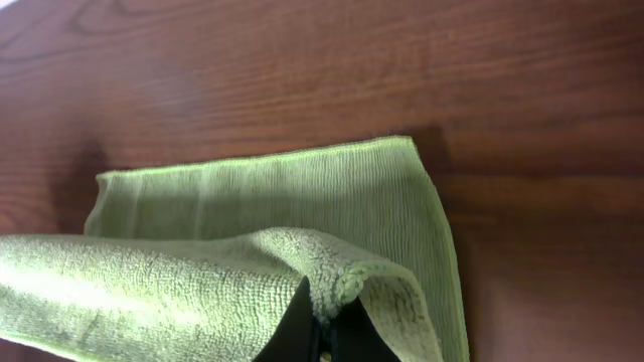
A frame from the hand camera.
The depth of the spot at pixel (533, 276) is 14.5 cm.
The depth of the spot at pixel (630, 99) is 14.6 cm.
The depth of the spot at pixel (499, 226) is 15.5 cm.
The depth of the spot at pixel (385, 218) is 17.9 cm.
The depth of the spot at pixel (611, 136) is 14.5 cm.
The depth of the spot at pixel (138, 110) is 30.0 cm.
